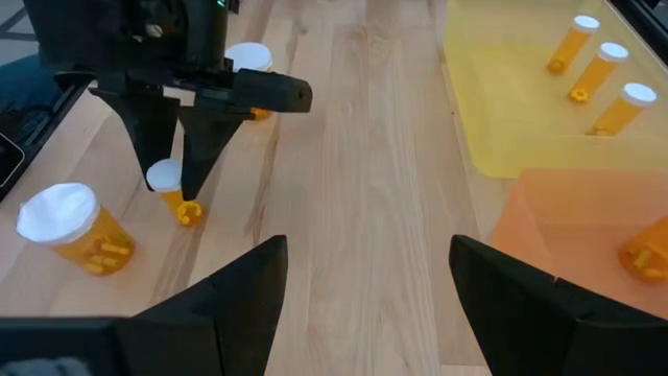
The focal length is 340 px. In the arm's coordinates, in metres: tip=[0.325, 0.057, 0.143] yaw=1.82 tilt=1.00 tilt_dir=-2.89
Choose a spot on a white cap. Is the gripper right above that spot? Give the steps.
White cap: at (58, 213)
Spot straight below the gripper: (350, 351)
Offset right in the picture ≈ -0.189 m
Offset up in the picture ≈ 0.066 m
Picture right, in the arm's axes = (cos(yaw), sin(yaw)) = (cos(1.82), sin(1.82)) = (-0.247, 0.969)
Picture up, in the arm's axes = (-sin(yaw), cos(yaw)) = (-0.969, -0.247)
Move = offset right × picture right + offset up × picture up = -0.189 × (-0.247, 0.969) + 0.066 × (-0.969, -0.247) = (-0.017, -0.199) m
Goal = tip + move = (0.325, 0.057) + (-0.017, -0.199) = (0.308, -0.142) m
Length of the move = √((-0.017)² + (-0.199)²) = 0.200 m
Lined up (within 0.02 m)? 0.200 ≥ 0.02, so no
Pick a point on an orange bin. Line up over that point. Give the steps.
Orange bin: at (578, 210)
Spot straight below the gripper: (350, 351)
Offset right in the picture ≈ 0.194 m
Offset up in the picture ≈ 0.106 m
Picture right, in the arm's axes = (cos(yaw), sin(yaw)) = (cos(1.82), sin(1.82)) = (-0.247, 0.969)
Picture up, in the arm's axes = (-sin(yaw), cos(yaw)) = (-0.969, -0.247)
Move = offset right × picture right + offset up × picture up = 0.194 × (-0.247, 0.969) + 0.106 × (-0.969, -0.247) = (-0.151, 0.162) m
Goal = tip + move = (0.325, 0.057) + (-0.151, 0.162) = (0.174, 0.219) m
Length of the move = √((-0.151)² + 0.162²) = 0.221 m
Already lined up (within 0.02 m)? 0.221 ≥ 0.02, so no
